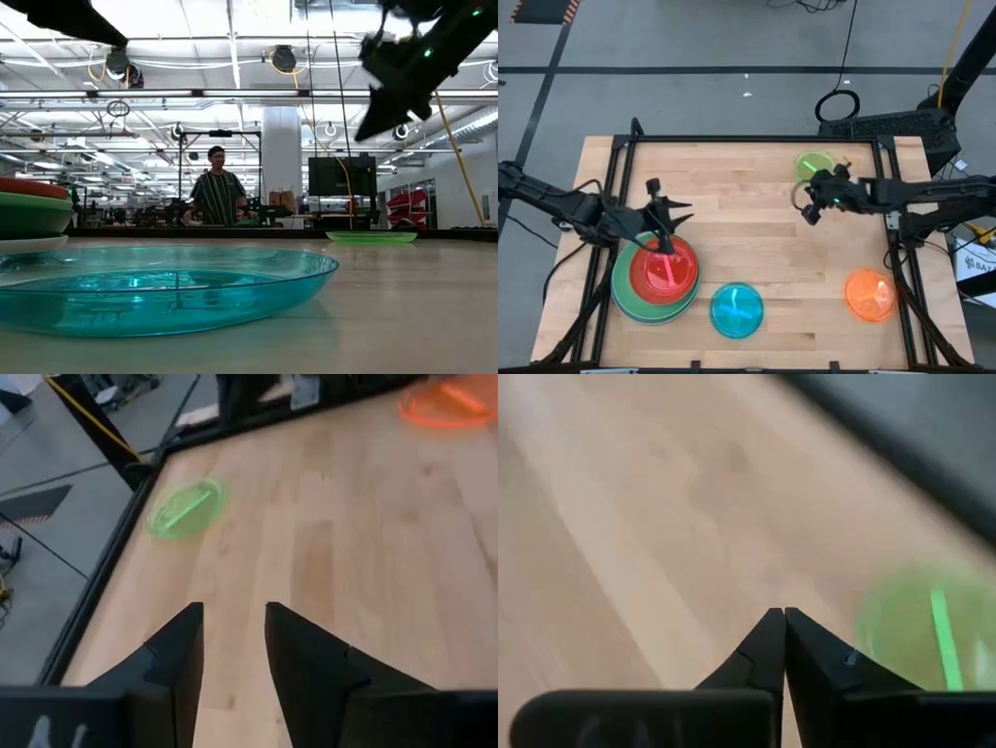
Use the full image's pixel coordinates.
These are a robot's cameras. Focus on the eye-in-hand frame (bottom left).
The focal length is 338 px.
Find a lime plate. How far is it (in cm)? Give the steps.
Pixel: (187, 507)
Edges: (155, 536), (221, 487)
Size in the image = sqrt((221 - 155)^2 + (536 - 487)^2) = 82 px
Actual size: about 14.5 cm
Distance = focal length * actual size / size in the image = 338 * 14.5 / 82 = 59.8 cm
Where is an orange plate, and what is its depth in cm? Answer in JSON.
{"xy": [457, 400], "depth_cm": 48.5}
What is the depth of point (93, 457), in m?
3.472
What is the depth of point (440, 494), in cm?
39.9
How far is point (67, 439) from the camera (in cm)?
419.4
